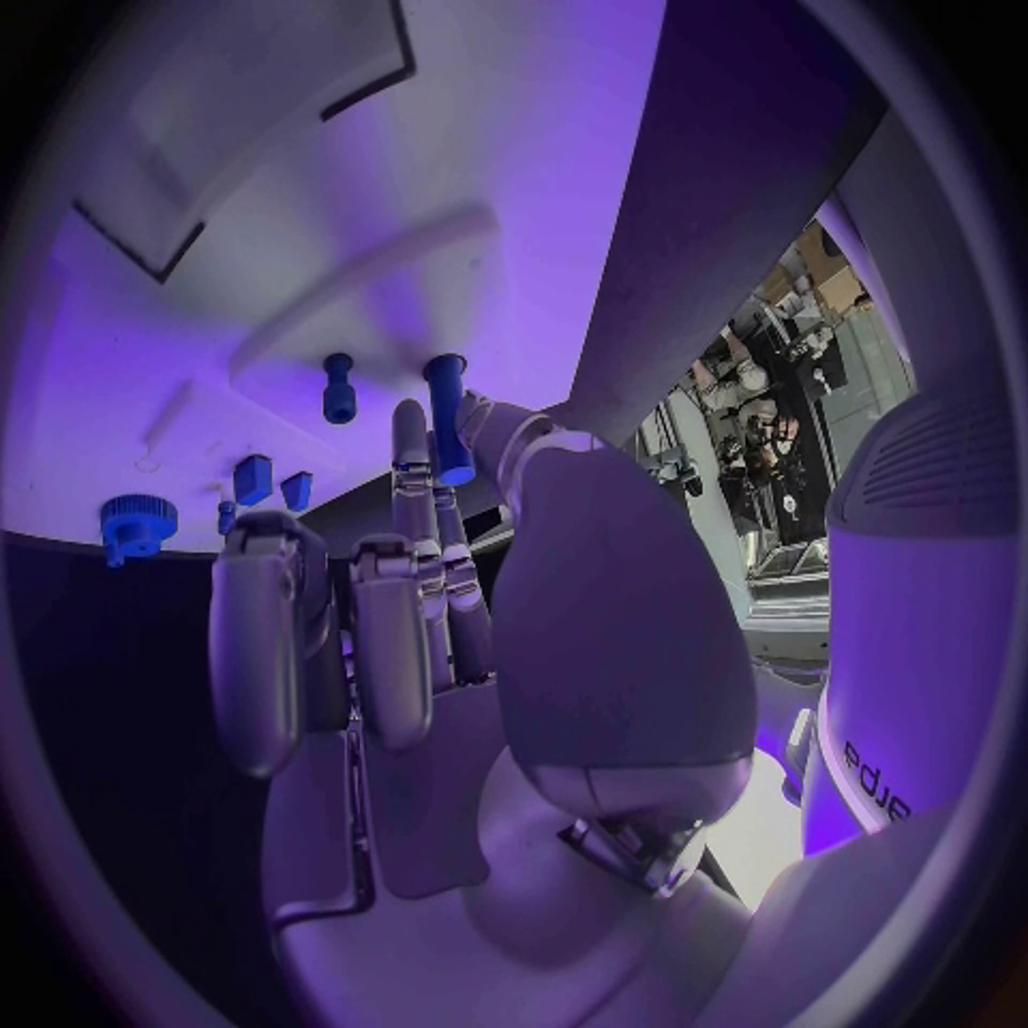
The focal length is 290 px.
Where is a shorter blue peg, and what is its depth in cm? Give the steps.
Position in the image: (339, 386)
Edges: (339, 354), (339, 425)
Size in the image = 425 - 354 = 71 px
Real size ≈ 2.2 cm
Depth = focal length * real size / size in the image = 290 * 2.2 / 71 = 9.0 cm
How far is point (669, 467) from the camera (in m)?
1.338
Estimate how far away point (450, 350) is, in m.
0.120
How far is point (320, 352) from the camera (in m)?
0.088
